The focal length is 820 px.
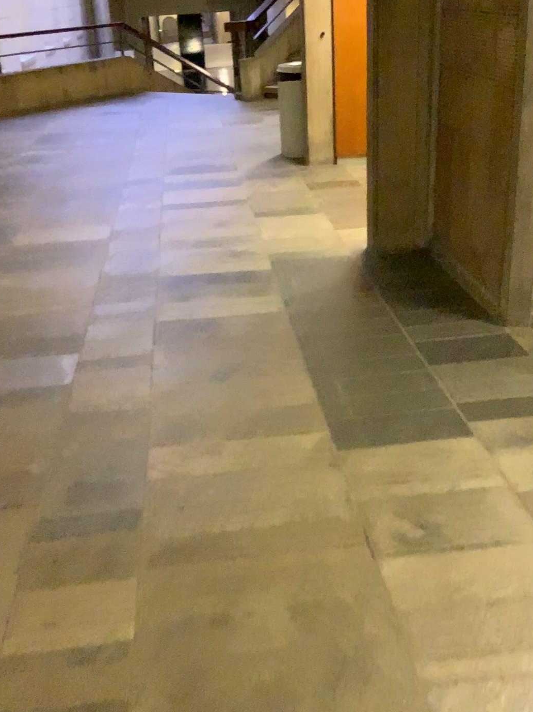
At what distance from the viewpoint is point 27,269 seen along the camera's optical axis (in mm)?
4460

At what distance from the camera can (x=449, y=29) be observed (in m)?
3.77

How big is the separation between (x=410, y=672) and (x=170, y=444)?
1.18 m

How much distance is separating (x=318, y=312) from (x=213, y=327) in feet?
1.58

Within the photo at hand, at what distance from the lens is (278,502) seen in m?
2.38

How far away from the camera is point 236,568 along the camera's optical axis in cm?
212

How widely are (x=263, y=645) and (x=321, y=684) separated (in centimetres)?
17

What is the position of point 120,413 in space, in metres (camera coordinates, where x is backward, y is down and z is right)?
(-2.91, 0.20, -0.51)

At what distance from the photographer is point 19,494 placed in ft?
8.17

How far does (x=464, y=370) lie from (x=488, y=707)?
5.23 feet

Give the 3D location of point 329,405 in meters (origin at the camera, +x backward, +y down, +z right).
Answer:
(-2.89, 0.17, 0.22)

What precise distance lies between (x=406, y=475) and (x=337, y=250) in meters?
2.24

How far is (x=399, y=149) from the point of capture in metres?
4.23

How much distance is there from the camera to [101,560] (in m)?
2.18

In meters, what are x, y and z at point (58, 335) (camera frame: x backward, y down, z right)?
(-3.60, -0.09, -0.91)

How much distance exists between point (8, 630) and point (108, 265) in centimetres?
275

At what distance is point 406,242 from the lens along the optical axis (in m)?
4.41

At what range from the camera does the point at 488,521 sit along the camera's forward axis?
224 centimetres
